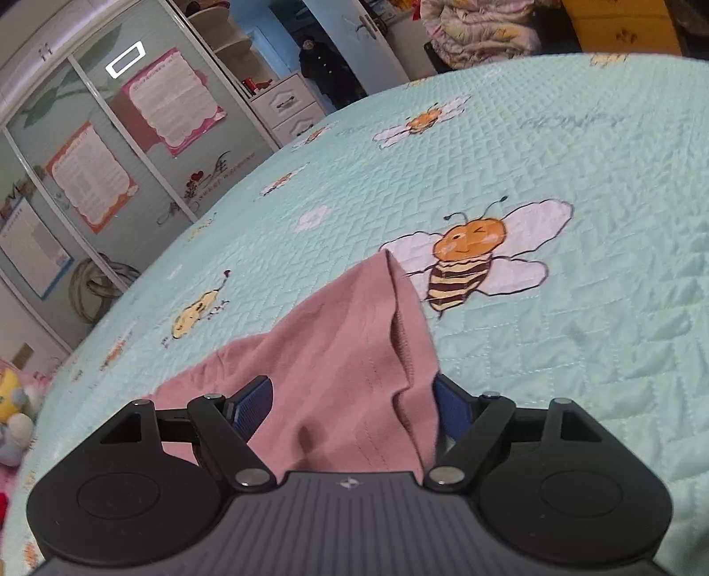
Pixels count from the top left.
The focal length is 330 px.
the mint bee-print bedspread located at (576, 332) range from camera: 12.3cm.
camera range to the pink garment located at (337, 355): 18.1cm.
depth to the spot at (108, 134): 146.2cm.
the spot at (356, 439) distance from viewpoint: 13.5cm.
viewer distance to the spot at (410, 204): 29.3cm.
